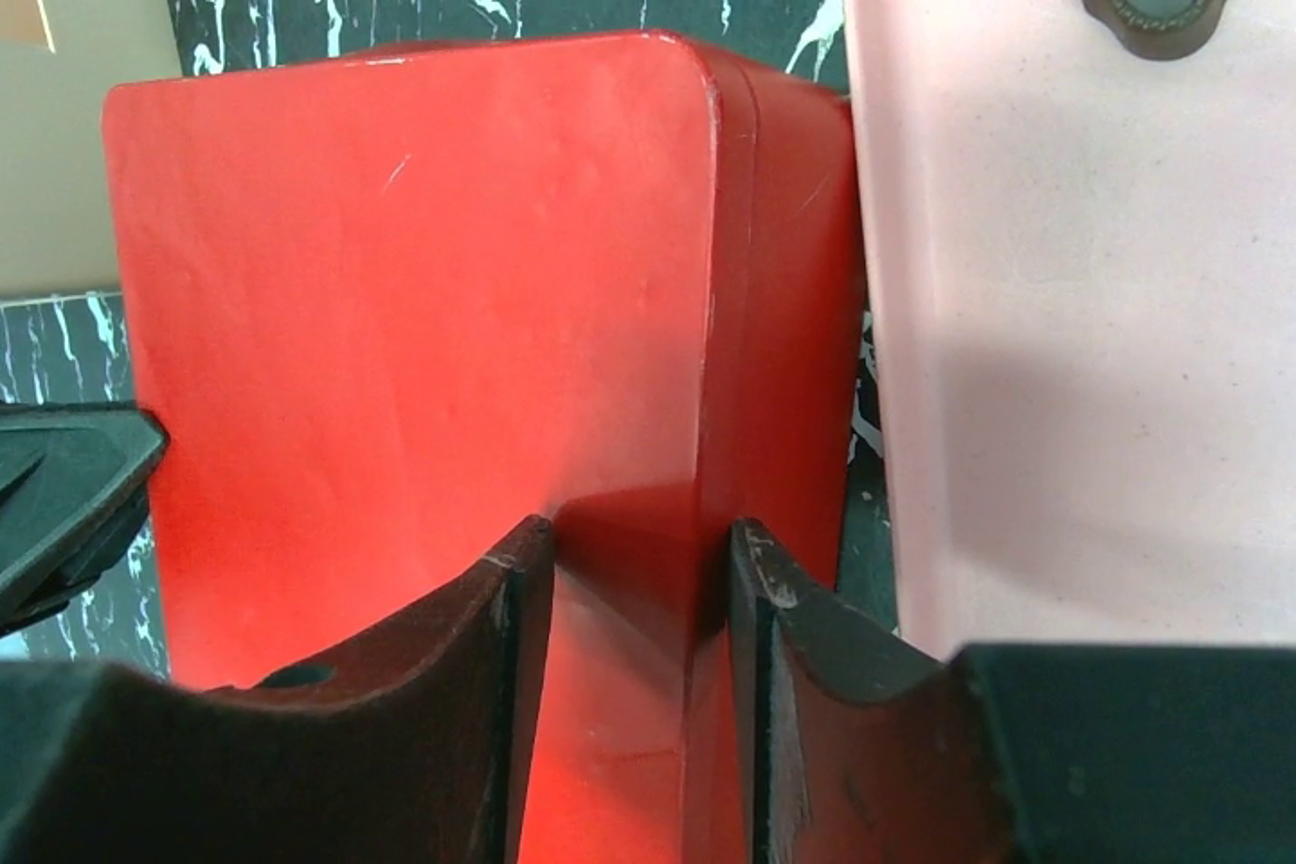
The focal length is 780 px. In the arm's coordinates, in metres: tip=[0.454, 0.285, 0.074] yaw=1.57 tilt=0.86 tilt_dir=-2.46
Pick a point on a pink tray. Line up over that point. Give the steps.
Pink tray: at (1152, 225)
Spot straight below the gripper: (638, 532)
Error right in the picture ≈ 0.074 m
Error up in the picture ≈ 0.056 m
Picture right, in the arm's axes = (cos(yaw), sin(yaw)) = (cos(1.57), sin(1.57)) = (0.001, 1.000)
Picture up, in the arm's axes = (-sin(yaw), cos(yaw)) = (-1.000, 0.001)
Move = error right × picture right + error up × picture up = 0.074 × (0.001, 1.000) + 0.056 × (-1.000, 0.001) = (-0.056, 0.074) m
Goal = tip + move = (0.454, 0.285) + (-0.056, 0.074) = (0.398, 0.359) m
Length of the move = √((-0.056)² + 0.074²) = 0.093 m
Already lined up (within 0.02 m)? 0.093 ≥ 0.02, so no
